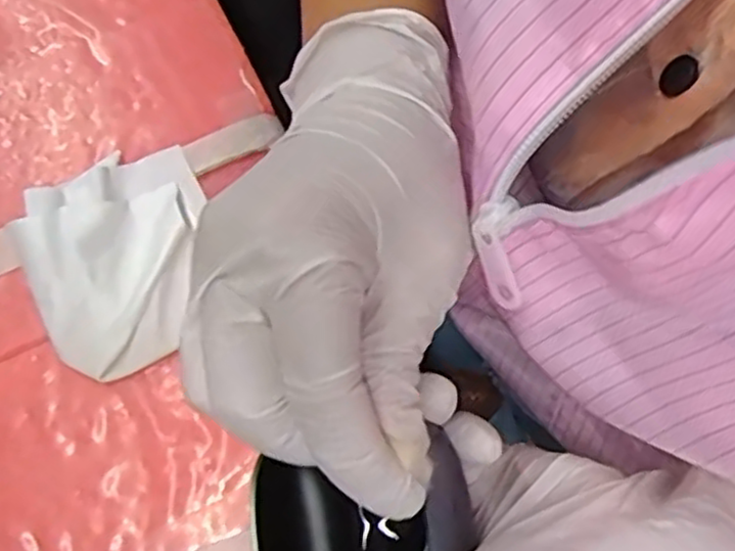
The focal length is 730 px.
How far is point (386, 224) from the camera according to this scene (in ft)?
0.620

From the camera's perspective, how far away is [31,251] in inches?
11.19

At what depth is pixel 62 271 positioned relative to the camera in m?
0.279

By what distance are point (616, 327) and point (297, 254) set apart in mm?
87

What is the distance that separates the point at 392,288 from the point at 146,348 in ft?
0.410

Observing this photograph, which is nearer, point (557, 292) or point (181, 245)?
point (557, 292)

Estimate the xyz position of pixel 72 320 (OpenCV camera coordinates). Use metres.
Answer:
(-0.110, 0.017, 0.276)

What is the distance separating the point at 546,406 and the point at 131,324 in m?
0.176

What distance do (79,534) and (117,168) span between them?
14.0 centimetres

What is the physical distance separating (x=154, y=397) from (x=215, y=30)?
16.9 centimetres

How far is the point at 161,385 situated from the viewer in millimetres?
275

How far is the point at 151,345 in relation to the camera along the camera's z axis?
0.277 metres

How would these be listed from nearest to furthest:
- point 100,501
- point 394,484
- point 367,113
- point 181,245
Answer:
point 394,484 → point 367,113 → point 100,501 → point 181,245

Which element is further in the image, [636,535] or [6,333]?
[6,333]

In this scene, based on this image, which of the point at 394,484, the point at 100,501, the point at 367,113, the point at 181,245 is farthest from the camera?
the point at 181,245

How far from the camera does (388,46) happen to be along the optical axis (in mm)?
230

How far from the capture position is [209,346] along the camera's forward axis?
0.605 ft

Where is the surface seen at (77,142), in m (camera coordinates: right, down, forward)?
(-0.122, -0.056, 0.310)

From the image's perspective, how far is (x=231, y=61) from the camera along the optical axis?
1.081ft

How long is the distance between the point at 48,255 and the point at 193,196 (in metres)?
0.059

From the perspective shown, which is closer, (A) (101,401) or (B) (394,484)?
(B) (394,484)

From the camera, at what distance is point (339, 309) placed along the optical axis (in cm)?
17.3

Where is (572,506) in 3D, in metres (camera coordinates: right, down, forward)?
(0.057, 0.064, 0.201)
